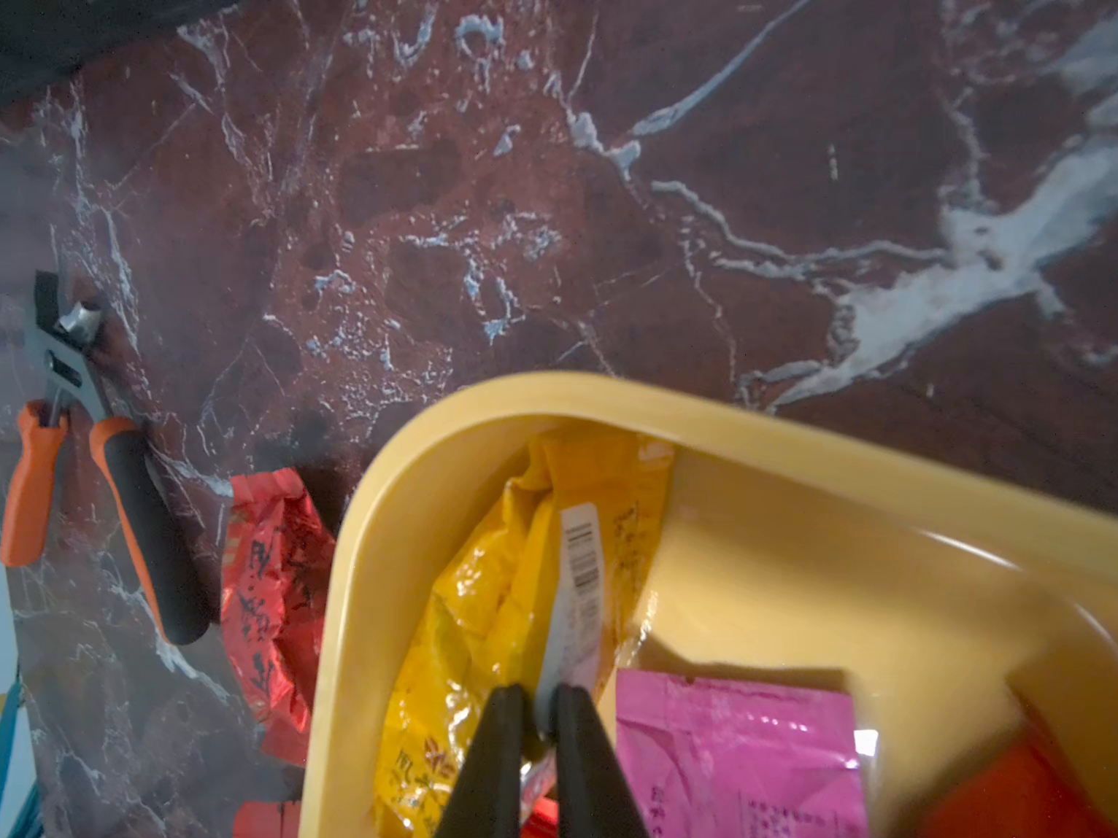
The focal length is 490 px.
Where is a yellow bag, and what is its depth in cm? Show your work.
Pixel: (492, 603)
Edge pixels: (421, 620), (600, 690)
Size in pixels = √((600 - 421)² + (690 - 620)²) = 192 px
True size ≈ 4.0 cm
Depth = focal length × true size / size in pixels = 490 × 4.0 / 192 = 10.2 cm
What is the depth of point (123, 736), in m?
0.308
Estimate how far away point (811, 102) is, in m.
0.108
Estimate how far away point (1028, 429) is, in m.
0.098
